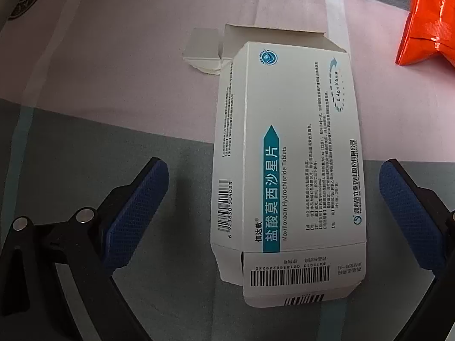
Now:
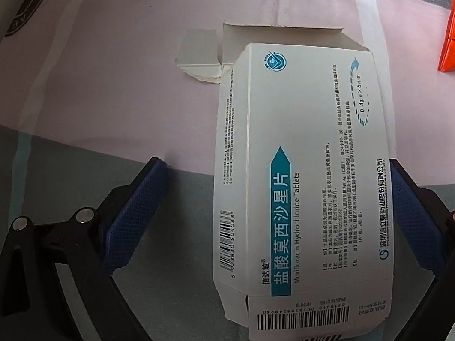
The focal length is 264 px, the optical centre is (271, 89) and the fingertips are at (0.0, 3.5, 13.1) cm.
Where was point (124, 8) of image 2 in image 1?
[123, 0]
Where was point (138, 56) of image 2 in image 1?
[137, 42]
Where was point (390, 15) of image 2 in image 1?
[355, 16]
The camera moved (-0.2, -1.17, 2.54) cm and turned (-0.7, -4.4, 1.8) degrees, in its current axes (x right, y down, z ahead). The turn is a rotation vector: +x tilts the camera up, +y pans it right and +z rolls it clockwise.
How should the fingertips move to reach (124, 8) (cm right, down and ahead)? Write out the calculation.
Match in image 1: (123, 0)
Lens distortion: too large to triangulate
Depth ≈ 15.1 cm
Right of the camera ≈ -9.9 cm
Down from the camera ≈ -5.5 cm
Offset = (right, down, depth) - fingertips = (-9.9, -5.5, 15.1) - (0.0, 3.5, 13.1) = (-9.9, -9.0, 2.0) cm
Would closing now pinch that exact spot? no
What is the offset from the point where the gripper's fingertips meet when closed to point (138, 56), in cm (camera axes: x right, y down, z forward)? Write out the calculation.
Match in image 1: (137, 42)
Lens distortion: too large to triangulate
Depth ≈ 13.7 cm
Right of the camera ≈ -7.7 cm
Down from the camera ≈ -1.9 cm
Offset = (right, down, depth) - fingertips = (-7.7, -1.9, 13.7) - (0.0, 3.5, 13.1) = (-7.7, -5.4, 0.6) cm
Would closing now pinch that exact spot? no
